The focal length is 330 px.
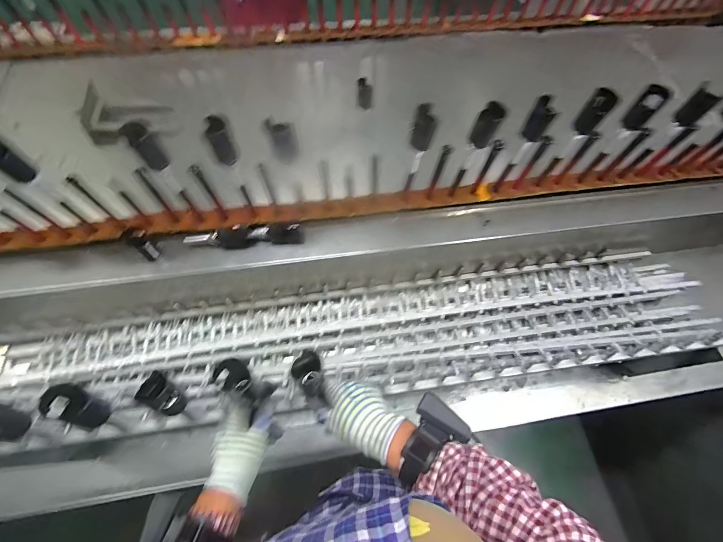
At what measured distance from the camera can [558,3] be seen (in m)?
0.980

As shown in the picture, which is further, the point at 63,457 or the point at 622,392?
the point at 622,392

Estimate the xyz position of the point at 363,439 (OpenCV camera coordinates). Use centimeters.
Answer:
(0.3, 20.9, 41.5)

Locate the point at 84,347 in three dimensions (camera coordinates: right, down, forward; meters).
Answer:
(-0.583, 0.161, 0.716)

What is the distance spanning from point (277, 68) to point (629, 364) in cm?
121.4

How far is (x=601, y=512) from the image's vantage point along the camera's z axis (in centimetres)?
118.6

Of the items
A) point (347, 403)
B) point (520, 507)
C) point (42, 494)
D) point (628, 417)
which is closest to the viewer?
point (520, 507)

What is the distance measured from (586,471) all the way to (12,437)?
5.356ft

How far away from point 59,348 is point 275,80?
2.972 ft

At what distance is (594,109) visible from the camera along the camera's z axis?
1.819 feet

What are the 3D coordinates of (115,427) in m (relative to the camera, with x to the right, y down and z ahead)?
(-0.353, 0.226, 0.490)

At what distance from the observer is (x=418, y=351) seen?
72.9 centimetres

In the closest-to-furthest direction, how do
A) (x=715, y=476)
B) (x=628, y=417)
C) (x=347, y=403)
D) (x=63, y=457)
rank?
1. (x=347, y=403)
2. (x=63, y=457)
3. (x=715, y=476)
4. (x=628, y=417)

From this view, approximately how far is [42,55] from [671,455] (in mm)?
2166

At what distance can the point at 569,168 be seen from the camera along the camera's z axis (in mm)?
682

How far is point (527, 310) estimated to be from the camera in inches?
30.72

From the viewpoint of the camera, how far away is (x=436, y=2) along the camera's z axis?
94.1 cm

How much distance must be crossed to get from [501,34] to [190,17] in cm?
90.0

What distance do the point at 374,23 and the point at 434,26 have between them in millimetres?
182

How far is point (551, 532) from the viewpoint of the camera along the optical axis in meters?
0.297

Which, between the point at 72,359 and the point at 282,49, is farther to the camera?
the point at 282,49

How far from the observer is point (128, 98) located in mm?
948

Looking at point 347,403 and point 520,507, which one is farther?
point 347,403
